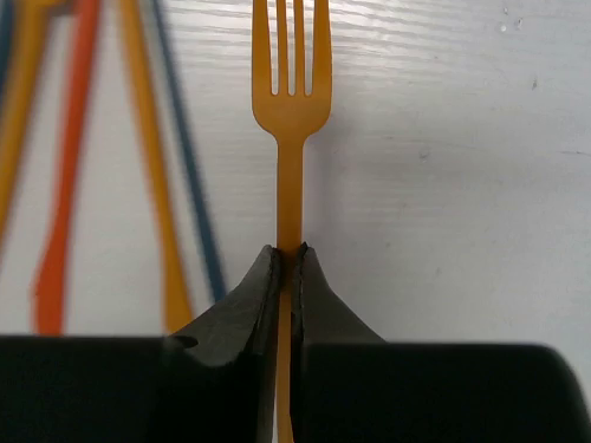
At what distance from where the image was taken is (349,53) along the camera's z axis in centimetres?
16.2

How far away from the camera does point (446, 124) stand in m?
0.167

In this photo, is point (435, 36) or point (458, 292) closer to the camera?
point (435, 36)

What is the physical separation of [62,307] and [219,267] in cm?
7.0

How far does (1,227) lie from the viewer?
0.187m

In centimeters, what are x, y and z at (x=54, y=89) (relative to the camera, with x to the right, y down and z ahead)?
(-8.8, -4.9, 17.0)

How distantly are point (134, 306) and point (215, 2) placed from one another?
0.123 meters

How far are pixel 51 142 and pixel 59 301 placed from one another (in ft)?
0.219

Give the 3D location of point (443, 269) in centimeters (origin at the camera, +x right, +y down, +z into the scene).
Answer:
(5.9, 1.9, 18.4)

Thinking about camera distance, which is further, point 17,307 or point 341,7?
point 17,307

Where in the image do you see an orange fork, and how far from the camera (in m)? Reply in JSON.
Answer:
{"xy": [288, 98], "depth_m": 0.131}

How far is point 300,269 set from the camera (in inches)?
4.71

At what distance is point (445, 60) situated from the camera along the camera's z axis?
0.161 metres

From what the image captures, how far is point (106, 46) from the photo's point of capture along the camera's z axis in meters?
0.165

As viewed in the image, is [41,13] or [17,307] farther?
[17,307]

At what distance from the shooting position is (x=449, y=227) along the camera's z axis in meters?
0.179

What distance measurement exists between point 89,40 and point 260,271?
0.110 meters

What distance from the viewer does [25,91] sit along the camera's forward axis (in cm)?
17.0
